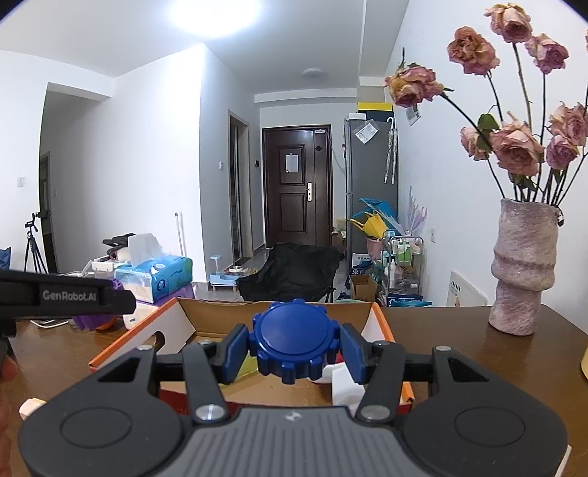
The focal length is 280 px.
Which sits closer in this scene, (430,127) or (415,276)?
(430,127)

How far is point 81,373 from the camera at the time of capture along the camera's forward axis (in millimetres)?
301

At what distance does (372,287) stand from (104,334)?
2.029 m

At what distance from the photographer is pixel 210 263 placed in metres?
2.968

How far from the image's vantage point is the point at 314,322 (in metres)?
0.133

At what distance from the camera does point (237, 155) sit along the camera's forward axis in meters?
3.989

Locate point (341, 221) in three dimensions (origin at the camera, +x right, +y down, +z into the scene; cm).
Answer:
(76.9, -28.8, 456.5)

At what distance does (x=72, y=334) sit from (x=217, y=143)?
9.953 ft

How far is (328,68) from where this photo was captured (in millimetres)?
3374

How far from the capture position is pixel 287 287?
172.8cm

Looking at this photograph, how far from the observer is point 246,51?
2799mm

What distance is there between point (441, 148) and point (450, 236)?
21.67 inches

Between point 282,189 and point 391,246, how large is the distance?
3151 millimetres

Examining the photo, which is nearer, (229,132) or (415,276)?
(415,276)

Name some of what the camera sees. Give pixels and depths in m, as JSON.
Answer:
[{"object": "stone vase", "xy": [520, 271], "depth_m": 0.361}]

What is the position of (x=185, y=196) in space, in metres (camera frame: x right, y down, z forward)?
(-1.111, -0.452, 2.744)

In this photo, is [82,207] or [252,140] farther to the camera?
[252,140]

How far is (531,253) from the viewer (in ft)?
1.132
